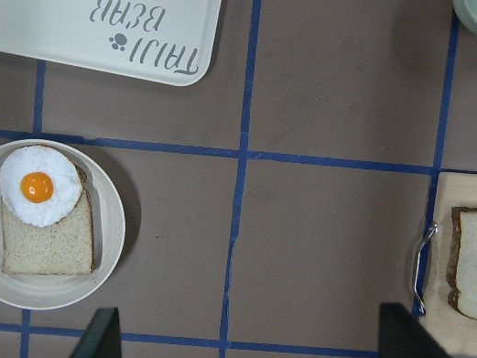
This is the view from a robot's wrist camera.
Along the approach direction, how far must the gripper still advance to reach the fried egg near <41, 188>?
12.6 inches
Would lining up on the fried egg near <41, 188> mean heading right? Reply YES or NO.
NO
